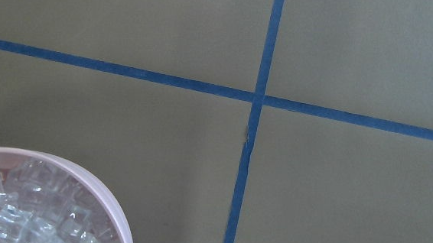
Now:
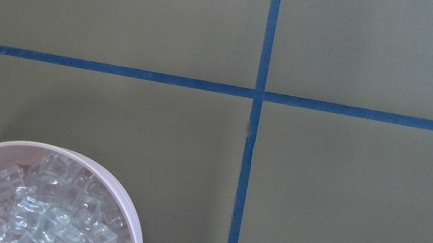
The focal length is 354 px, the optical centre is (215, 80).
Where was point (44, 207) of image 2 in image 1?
[26, 217]
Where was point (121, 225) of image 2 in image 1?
[111, 236]
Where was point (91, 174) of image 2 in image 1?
[78, 182]
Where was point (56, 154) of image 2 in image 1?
[40, 160]
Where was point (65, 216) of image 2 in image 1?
[49, 227]
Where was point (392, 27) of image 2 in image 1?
[398, 32]
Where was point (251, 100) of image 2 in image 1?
[250, 104]
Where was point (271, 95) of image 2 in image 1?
[271, 99]
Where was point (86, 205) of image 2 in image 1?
[73, 214]
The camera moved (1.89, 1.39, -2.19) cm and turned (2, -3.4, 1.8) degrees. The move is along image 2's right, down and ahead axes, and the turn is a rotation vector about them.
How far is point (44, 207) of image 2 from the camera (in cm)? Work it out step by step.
In image 1: (26, 217)
Lens distortion: small
With the camera's turn undone = (26, 217) rotated by (-2, 3.4, -1.8) degrees = (54, 233)
Parallax in y = 233 − 207 = 26 px
Pixels from centre = 233 − 80 = 153 px
Depth = (focal length × move down − pixels from centre × move ahead) / parallax = (354 × 1.39 − 153 × (-2.19)) / 26 = (492.06 − (-335.07)) / 26 = 827.13 / 26 = 31.8 cm
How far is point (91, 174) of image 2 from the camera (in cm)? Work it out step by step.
In image 1: (78, 182)
Lens distortion: small
With the camera's turn undone = (78, 182) rotated by (-2, 3.4, -1.8) degrees = (104, 197)
Parallax in y = 197 − 174 = 23 px
Pixels from centre = 197 − 80 = 117 px
Depth = (focal length × move down − pixels from centre × move ahead) / parallax = (354 × 1.39 − 117 × (-2.19)) / 23 = (492.06 − (-256.23)) / 23 = 748.29 / 23 = 32.5 cm
